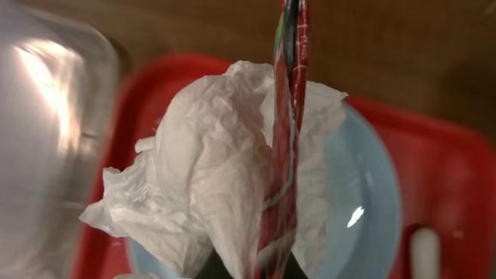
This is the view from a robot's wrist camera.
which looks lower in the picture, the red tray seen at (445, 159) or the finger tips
the finger tips
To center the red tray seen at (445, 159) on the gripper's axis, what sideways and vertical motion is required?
right: 142 mm, down: 36 mm
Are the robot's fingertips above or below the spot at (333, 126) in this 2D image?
below
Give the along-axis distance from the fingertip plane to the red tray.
104 mm
